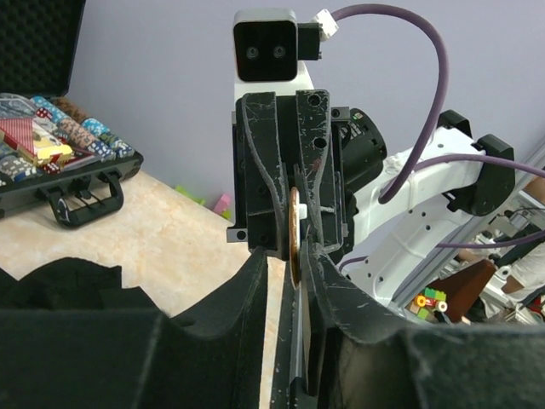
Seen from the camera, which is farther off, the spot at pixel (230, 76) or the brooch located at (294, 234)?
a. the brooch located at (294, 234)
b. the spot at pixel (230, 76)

b.

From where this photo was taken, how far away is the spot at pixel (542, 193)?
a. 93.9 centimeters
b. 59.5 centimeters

a.

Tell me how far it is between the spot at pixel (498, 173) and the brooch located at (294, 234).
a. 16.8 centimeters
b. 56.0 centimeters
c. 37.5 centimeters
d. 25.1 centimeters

c.

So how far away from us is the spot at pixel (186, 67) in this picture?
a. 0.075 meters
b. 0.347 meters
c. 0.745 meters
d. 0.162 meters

c.

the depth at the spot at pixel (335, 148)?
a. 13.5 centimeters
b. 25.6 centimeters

b.

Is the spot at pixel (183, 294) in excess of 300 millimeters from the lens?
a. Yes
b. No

a.

